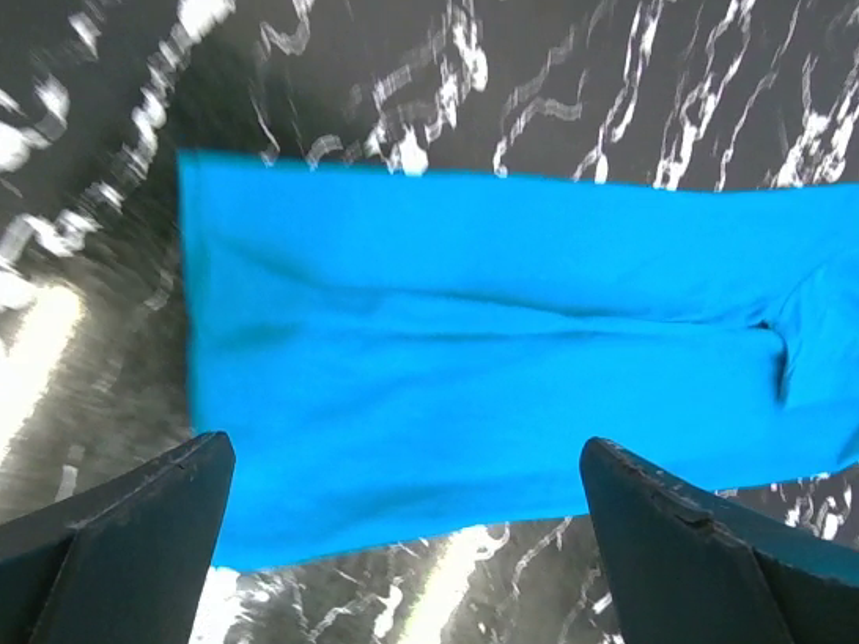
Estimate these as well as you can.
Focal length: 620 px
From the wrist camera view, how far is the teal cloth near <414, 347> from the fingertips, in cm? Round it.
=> About 19 centimeters from the teal cloth near <414, 347>.
